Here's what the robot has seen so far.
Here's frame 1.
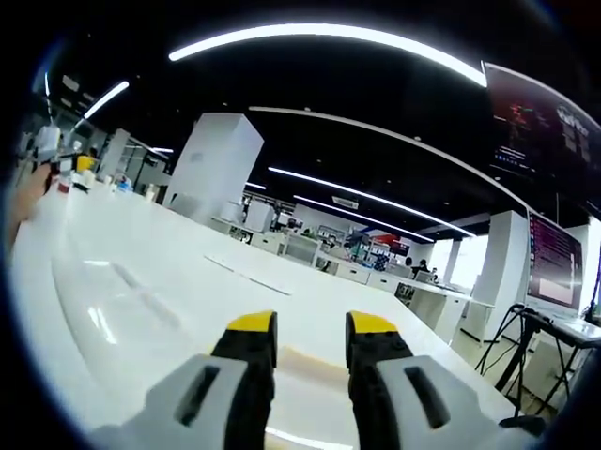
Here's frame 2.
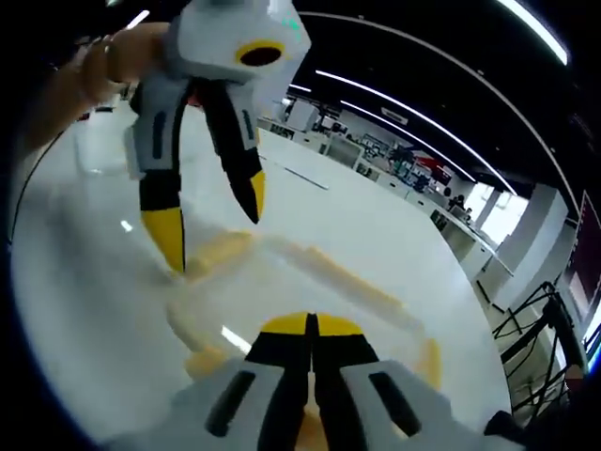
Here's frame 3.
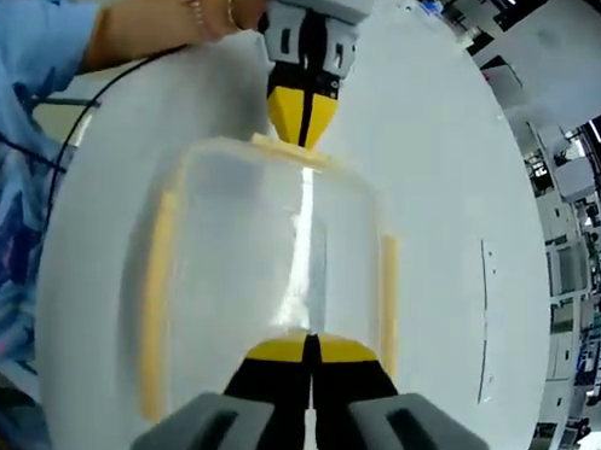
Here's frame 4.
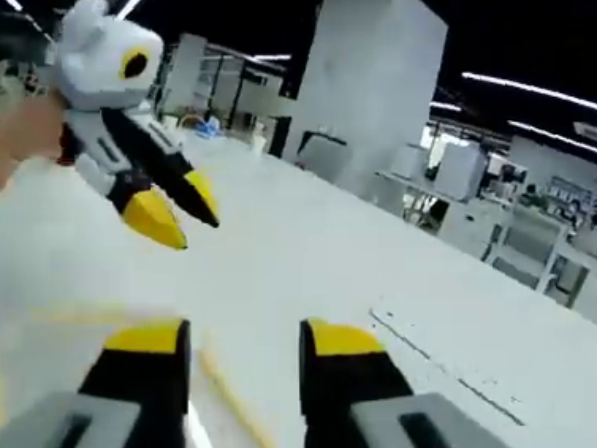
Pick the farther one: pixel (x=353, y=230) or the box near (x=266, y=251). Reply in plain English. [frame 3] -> Of pixel (x=353, y=230) and the box near (x=266, y=251), the one with the larger depth is pixel (x=353, y=230).
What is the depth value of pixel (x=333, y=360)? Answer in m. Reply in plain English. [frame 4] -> The camera is separated from pixel (x=333, y=360) by 0.09 m.
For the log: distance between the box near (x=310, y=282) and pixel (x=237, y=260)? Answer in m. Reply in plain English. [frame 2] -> Between the box near (x=310, y=282) and pixel (x=237, y=260), the distance is 0.07 m.
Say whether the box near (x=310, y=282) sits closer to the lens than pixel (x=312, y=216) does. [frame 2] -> Yes
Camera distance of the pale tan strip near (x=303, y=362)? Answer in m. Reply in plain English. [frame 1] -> The camera depth at the pale tan strip near (x=303, y=362) is 0.21 m.
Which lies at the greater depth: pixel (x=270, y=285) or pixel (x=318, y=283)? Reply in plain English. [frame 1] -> Comparing how far pixel (x=270, y=285) and pixel (x=318, y=283) are from the camera, the farther is pixel (x=318, y=283).
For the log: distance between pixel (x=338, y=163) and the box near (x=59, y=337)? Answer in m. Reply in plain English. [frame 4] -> The straight-line distance between pixel (x=338, y=163) and the box near (x=59, y=337) is 2.14 m.
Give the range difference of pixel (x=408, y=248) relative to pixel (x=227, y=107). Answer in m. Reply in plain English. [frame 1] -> How much farther pixel (x=408, y=248) is than pixel (x=227, y=107) from the camera: 1.76 m.
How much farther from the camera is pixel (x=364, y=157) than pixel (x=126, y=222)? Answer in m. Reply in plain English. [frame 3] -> The depth gap between pixel (x=126, y=222) and the farther pixel (x=364, y=157) is 0.12 m.
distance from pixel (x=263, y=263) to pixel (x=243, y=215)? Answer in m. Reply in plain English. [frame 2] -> The distance separating pixel (x=263, y=263) and pixel (x=243, y=215) is roughly 0.08 m.
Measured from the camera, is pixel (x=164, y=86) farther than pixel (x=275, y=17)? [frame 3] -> Yes
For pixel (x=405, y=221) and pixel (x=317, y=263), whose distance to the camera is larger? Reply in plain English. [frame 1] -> Between pixel (x=317, y=263) and pixel (x=405, y=221), the one that lies farther from the camera is pixel (x=405, y=221).
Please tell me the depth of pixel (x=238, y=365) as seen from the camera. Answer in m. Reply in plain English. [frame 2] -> In camera coordinates, pixel (x=238, y=365) has a depth of 0.05 m.
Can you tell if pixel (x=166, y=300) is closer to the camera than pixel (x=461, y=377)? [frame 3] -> Yes
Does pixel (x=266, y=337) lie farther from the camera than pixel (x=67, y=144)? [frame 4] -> Yes
